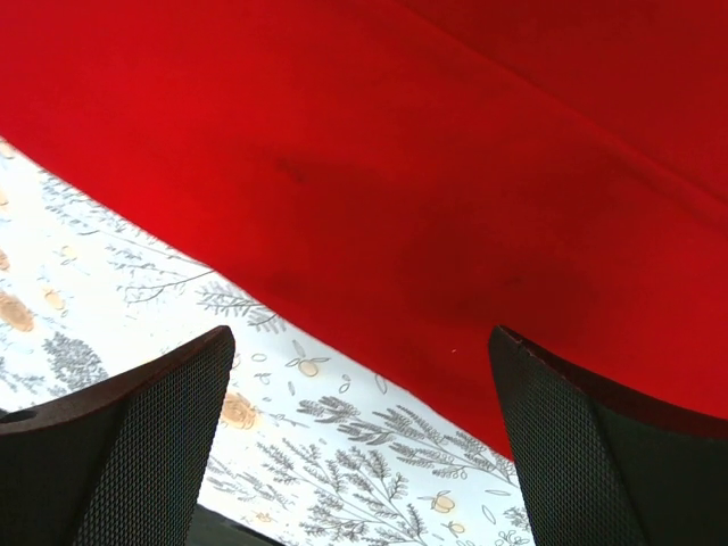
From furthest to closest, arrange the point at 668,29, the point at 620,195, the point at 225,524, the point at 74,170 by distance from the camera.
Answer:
the point at 225,524, the point at 74,170, the point at 620,195, the point at 668,29

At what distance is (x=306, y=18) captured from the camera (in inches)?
5.10

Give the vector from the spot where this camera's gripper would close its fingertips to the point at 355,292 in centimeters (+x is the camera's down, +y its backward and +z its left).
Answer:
(-1.3, -2.3, 0.2)

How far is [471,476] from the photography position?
8.18 inches

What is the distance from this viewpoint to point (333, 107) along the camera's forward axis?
14.0cm

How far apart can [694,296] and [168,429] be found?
0.15m

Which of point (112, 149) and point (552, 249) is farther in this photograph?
point (112, 149)

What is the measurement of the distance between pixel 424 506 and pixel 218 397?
0.15m

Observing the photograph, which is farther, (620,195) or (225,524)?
(225,524)

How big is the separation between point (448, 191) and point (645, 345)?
84 millimetres

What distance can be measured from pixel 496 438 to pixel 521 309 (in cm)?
6.6

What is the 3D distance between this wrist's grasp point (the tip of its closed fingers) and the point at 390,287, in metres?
0.03

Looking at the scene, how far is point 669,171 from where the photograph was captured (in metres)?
0.12

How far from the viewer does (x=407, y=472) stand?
221 mm

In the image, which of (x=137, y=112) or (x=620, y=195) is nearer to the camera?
(x=620, y=195)

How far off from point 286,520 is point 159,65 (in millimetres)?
262

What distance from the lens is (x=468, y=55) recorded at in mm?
122

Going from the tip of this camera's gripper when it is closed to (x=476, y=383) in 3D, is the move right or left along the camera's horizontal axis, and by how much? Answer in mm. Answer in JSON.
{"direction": "right", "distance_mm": 45}

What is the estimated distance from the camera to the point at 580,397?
0.09 metres

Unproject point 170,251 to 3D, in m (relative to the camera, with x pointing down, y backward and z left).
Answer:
(-0.012, -0.197, 0.086)

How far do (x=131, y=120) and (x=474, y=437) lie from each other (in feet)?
0.61

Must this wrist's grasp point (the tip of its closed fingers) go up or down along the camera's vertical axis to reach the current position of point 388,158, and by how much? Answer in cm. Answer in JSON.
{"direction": "up", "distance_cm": 5.7}

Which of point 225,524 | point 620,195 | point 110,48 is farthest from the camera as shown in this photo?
point 225,524

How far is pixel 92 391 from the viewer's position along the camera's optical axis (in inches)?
3.54

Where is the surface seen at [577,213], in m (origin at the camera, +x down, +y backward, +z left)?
(-0.020, -0.134, -0.064)

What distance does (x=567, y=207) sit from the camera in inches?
5.28

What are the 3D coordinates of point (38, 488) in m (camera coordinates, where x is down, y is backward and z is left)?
(0.029, -0.061, 0.045)
